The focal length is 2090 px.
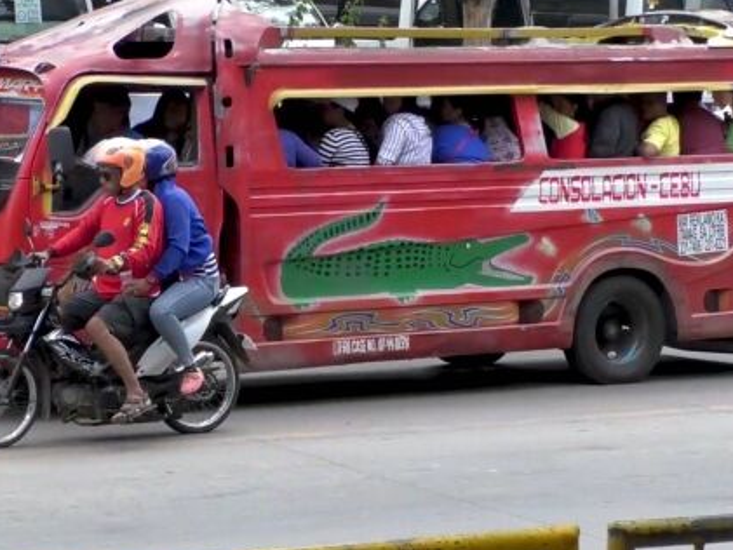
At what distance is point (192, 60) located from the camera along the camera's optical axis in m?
11.9

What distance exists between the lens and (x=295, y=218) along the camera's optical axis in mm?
12048

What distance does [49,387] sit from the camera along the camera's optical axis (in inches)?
429

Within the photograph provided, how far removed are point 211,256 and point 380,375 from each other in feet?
9.99

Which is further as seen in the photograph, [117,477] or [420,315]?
[420,315]

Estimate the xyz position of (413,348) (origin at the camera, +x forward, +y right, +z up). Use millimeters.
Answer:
(12511, 281, -443)

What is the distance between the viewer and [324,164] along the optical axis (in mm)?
12270

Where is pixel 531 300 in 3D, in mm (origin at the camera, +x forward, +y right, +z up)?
(12928, 1022, -156)

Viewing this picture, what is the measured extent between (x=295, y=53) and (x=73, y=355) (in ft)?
7.66

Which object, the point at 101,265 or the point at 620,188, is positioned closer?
the point at 101,265

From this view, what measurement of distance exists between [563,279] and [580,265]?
0.55 feet

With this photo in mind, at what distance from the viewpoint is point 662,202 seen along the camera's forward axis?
13.3m

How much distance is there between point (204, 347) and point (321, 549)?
6.98m

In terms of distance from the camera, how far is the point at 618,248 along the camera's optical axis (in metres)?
13.2

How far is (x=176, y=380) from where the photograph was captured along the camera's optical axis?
436 inches

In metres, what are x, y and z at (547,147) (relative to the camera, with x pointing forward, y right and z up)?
(13.01, 1.13, 0.80)

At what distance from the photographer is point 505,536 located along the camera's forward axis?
4.46 metres

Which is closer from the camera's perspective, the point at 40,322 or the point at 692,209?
the point at 40,322

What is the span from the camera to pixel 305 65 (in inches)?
474

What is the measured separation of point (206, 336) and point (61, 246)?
98cm

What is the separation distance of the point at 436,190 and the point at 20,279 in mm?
2778
